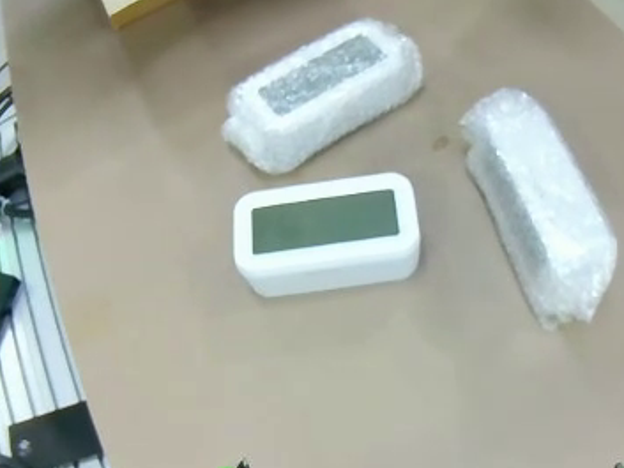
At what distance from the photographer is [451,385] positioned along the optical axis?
0.391 metres

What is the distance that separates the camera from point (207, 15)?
0.629 m

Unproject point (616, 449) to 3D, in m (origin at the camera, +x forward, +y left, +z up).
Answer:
(0.345, -0.184, -0.129)

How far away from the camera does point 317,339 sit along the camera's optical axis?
0.429 m

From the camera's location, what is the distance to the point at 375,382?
1.328 ft

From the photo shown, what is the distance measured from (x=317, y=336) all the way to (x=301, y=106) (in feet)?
0.574

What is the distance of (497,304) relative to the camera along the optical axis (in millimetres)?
411

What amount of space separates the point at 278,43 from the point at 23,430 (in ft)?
1.451

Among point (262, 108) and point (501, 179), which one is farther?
point (262, 108)

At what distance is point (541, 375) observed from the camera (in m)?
0.381

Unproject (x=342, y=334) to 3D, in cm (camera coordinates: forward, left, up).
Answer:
(42.6, -1.9, -6.7)

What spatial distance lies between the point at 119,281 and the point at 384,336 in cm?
21.5

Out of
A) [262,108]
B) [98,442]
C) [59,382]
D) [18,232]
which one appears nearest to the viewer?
[262,108]

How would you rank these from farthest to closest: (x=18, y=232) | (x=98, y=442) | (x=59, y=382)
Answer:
(x=18, y=232) → (x=59, y=382) → (x=98, y=442)

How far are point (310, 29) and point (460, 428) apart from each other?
38.6cm

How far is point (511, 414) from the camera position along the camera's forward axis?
1.223 feet

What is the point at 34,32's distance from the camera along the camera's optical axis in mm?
703

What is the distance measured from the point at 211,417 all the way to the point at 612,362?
0.267m

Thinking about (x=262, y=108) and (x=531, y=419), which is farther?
(x=262, y=108)

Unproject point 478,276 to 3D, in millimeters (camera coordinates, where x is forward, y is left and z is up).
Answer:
(424, -112, -28)

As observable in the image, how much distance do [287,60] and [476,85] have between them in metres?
0.155

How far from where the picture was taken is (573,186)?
36.7 cm

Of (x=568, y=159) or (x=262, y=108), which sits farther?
(x=262, y=108)
